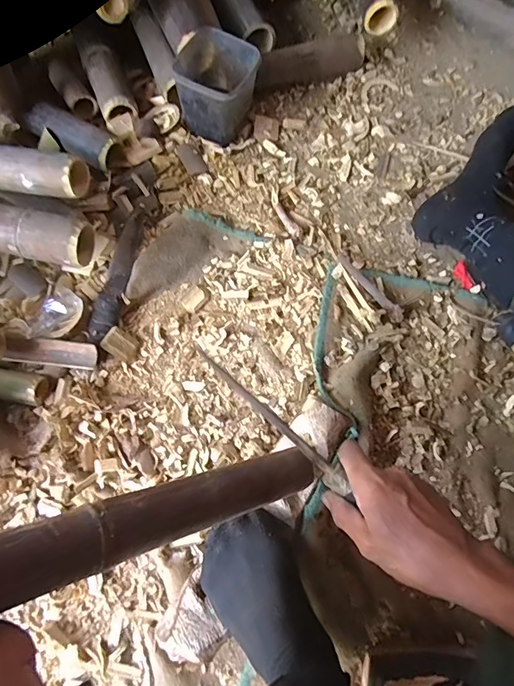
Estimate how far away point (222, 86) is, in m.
0.639
